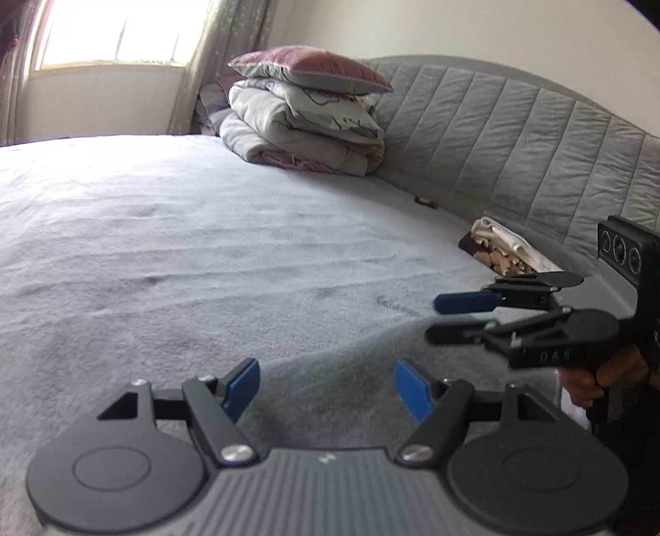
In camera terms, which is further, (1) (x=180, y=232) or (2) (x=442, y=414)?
(1) (x=180, y=232)

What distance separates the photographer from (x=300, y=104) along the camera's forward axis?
2.776 feet

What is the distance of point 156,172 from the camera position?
636 millimetres

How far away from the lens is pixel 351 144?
3.503ft

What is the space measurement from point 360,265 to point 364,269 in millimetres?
12

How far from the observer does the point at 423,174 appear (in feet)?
3.526

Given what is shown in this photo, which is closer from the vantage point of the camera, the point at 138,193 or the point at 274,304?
the point at 274,304

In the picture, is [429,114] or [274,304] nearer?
[274,304]

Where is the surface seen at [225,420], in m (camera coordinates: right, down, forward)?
(-0.026, 0.034, 0.072)

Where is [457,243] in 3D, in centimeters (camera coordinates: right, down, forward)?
(31.2, -11.1, 68.9)

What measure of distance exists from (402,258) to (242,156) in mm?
756

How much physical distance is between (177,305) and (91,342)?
0.090 m

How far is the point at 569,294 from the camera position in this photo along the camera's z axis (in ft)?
0.625

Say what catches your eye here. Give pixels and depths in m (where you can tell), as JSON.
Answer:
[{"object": "grey garment", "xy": [351, 388]}, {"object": "bed", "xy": [206, 256], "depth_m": 0.355}]

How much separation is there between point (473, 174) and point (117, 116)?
2.426 m

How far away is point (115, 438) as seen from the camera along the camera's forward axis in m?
0.053

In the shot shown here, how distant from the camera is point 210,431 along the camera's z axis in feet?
0.215

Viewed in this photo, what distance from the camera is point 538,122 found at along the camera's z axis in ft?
2.425
